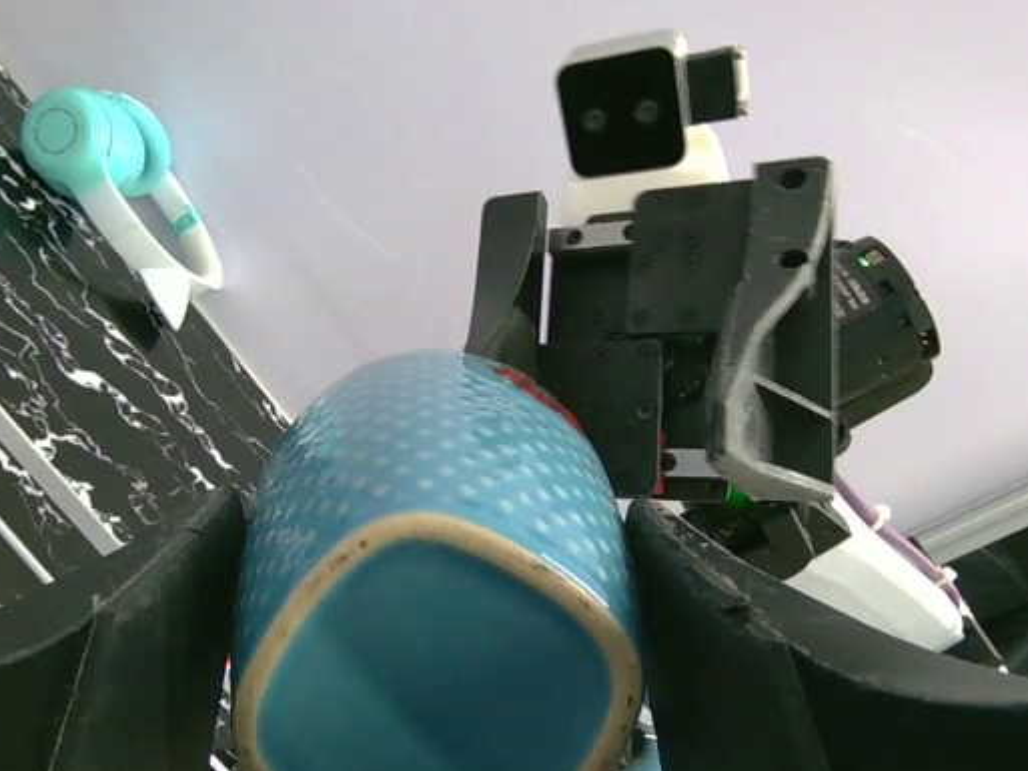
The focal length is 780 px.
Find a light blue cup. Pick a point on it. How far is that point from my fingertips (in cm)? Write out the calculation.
Where the fingertips would meet: at (441, 521), depth: about 14.9 cm
Light blue cup: at (437, 667), depth: about 10.2 cm
Ahead = object depth - fingertip depth = 10.2 - 14.9 = -4.7 cm
Right of the fingertips: about 0.0 cm
Down from the fingertips: about 1.3 cm
Distance = sqrt(ahead^2 + right^2 + down^2) = sqrt((-4.7)^2 + 0.0^2 + 1.3^2) = 4.9 cm
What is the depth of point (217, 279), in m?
0.733
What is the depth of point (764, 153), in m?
0.659
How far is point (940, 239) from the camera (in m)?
0.668
